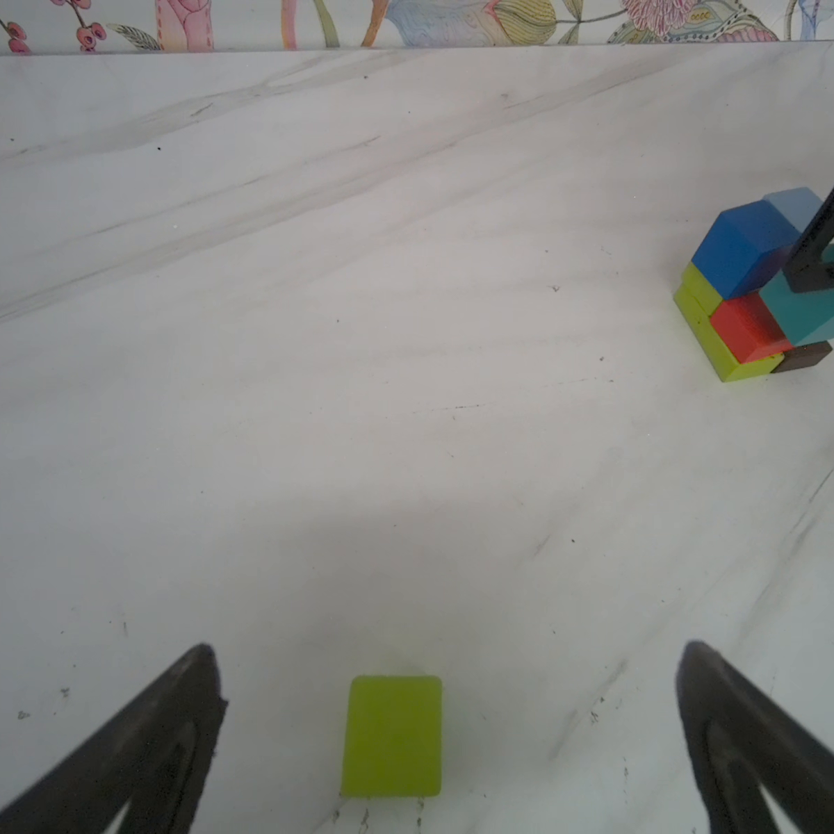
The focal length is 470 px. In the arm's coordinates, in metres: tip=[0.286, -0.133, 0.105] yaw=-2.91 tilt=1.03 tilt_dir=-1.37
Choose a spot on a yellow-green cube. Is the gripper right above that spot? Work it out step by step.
Yellow-green cube: at (395, 710)
Where the gripper would land: (434, 693)
Gap right in the image ≈ -0.013 m
Gap up in the image ≈ -0.005 m
Image right, in the arm's axes = (cos(yaw), sin(yaw)) = (cos(-2.91), sin(-2.91)) = (-0.973, -0.230)
Image up, in the arm's axes = (-sin(yaw), cos(yaw)) = (0.230, -0.973)
Move = gap right × image right + gap up × image up = -0.013 × (-0.973, -0.230) + (-0.005) × (0.230, -0.973) = (0.011, 0.008) m
Goal = tip + move = (0.286, -0.133) + (0.011, 0.008) = (0.297, -0.125) m
Length of the move = √(0.011² + 0.008²) = 0.014 m
Lined up (within 0.02 m)? 0.014 < 0.02, so yes
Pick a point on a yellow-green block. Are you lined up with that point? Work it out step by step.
Yellow-green block: at (728, 369)
Where the gripper would land: (434, 693)
Gap right in the image ≈ 0.157 m
Gap up in the image ≈ 0.140 m
Image right, in the arm's axes = (cos(yaw), sin(yaw)) = (cos(-2.91), sin(-2.91)) = (-0.973, -0.230)
Image up, in the arm's axes = (-sin(yaw), cos(yaw)) = (0.230, -0.973)
Move = gap right × image right + gap up × image up = 0.157 × (-0.973, -0.230) + 0.140 × (0.230, -0.973) = (-0.121, -0.172) m
Goal = tip + move = (0.286, -0.133) + (-0.121, -0.172) = (0.165, -0.305) m
Length of the move = √((-0.121)² + (-0.172)²) = 0.210 m
Lined up (within 0.02 m)? 0.210 ≥ 0.02, so no
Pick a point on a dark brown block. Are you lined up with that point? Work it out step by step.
Dark brown block: at (802, 357)
Where the gripper would land: (434, 693)
Gap right in the image ≈ 0.198 m
Gap up in the image ≈ 0.146 m
Image right, in the arm's axes = (cos(yaw), sin(yaw)) = (cos(-2.91), sin(-2.91)) = (-0.973, -0.230)
Image up, in the arm's axes = (-sin(yaw), cos(yaw)) = (0.230, -0.973)
Move = gap right × image right + gap up × image up = 0.198 × (-0.973, -0.230) + 0.146 × (0.230, -0.973) = (-0.159, -0.188) m
Goal = tip + move = (0.286, -0.133) + (-0.159, -0.188) = (0.127, -0.321) m
Length of the move = √((-0.159)² + (-0.188)²) = 0.246 m
Lined up (within 0.02 m)? 0.246 ≥ 0.02, so no
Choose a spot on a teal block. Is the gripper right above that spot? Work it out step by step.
Teal block: at (816, 317)
Where the gripper would land: (434, 693)
Gap right in the image ≈ 0.175 m
Gap up in the image ≈ 0.138 m
Image right, in the arm's axes = (cos(yaw), sin(yaw)) = (cos(-2.91), sin(-2.91)) = (-0.973, -0.230)
Image up, in the arm's axes = (-sin(yaw), cos(yaw)) = (0.230, -0.973)
Move = gap right × image right + gap up × image up = 0.175 × (-0.973, -0.230) + 0.138 × (0.230, -0.973) = (-0.139, -0.175) m
Goal = tip + move = (0.286, -0.133) + (-0.139, -0.175) = (0.147, -0.308) m
Length of the move = √((-0.139)² + (-0.175)²) = 0.223 m
Lined up (within 0.02 m)? 0.223 ≥ 0.02, so no
